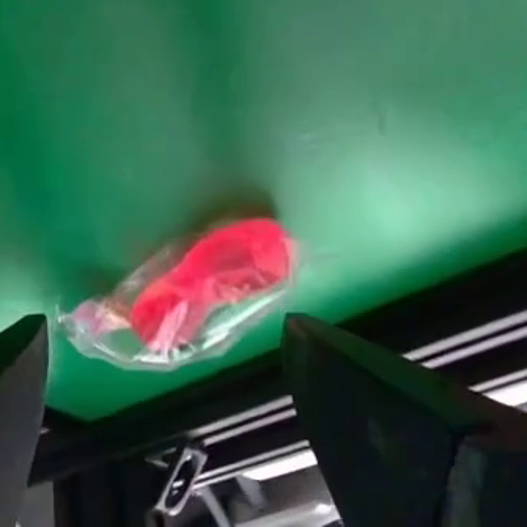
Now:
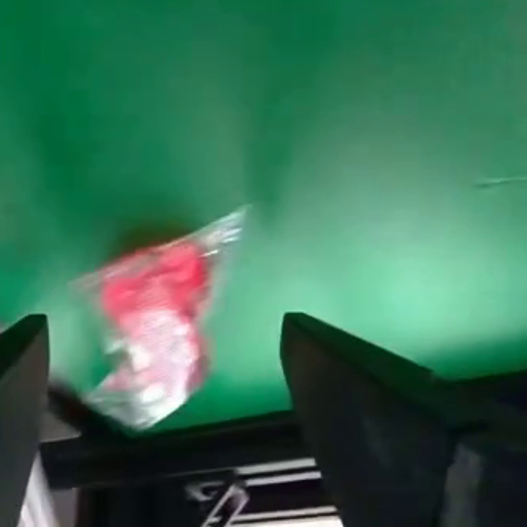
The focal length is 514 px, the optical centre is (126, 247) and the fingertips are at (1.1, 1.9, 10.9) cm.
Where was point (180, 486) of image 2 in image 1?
[141, 459]
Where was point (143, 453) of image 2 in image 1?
[110, 432]
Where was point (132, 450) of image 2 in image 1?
[98, 433]
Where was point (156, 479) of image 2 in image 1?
[122, 455]
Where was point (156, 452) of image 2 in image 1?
[121, 429]
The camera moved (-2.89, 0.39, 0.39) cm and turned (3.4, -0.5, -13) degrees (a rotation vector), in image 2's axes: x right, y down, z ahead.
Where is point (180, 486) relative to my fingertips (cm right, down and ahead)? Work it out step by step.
Match in image 1: (141, 459)
Lens distortion: small
Corrected for the turn = (141, 459) rotated by (-3.4, 0.5, 13) degrees = (93, 494)
Disparity in x = 93 - 180 = -87 px
Pixels from centre = 93 - 126 = -33 px
Depth = (focal length × move right - pixels from centre × move ahead) / disparity = (514 × (-2.89) - (-33) × 0.39) / (-87) = (-1485.46 - (-12.87)) / (-87) = -1472.59 / (-87) = 16.9 cm
Right of the camera = (x - centre x) × depth / focal length = (180 - 126) × 16.9 / 514 = 1.8 cm
Down from the camera = (y - centre y) × depth / focal length = (486 - 247) × 16.9 / 514 = 7.9 cm
From the fingertips = (right, down, depth) - fingertips = (1.8, 7.9, 16.9) - (1.1, 1.9, 10.9) = (0.7, 6.0, 6.0) cm
Is that point where the fingertips would close? no
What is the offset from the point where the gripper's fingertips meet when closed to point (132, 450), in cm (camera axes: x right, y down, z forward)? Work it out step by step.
Match in image 1: (98, 433)
Lens distortion: small
Corrected for the turn = (98, 433) rotated by (-3.4, 0.5, 13) degrees = (56, 457)
Disparity in x = 56 - 132 = -76 px
Pixels from centre = 56 - 126 = -70 px
Depth = (focal length × move right - pixels from centre × move ahead) / disparity = (514 × (-2.89) - (-70) × 0.39) / (-76) = (-1485.46 - (-27.3)) / (-76) = -1458.16 / (-76) = 19.2 cm
Right of the camera = (x - centre x) × depth / focal length = (132 - 126) × 19.2 / 514 = 0.2 cm
Down from the camera = (y - centre y) × depth / focal length = (450 - 247) × 19.2 / 514 = 7.6 cm
From the fingertips = (right, down, depth) - fingertips = (0.2, 7.6, 19.2) - (1.1, 1.9, 10.9) = (-0.9, 5.7, 8.3) cm
Is that point where the fingertips would close? no
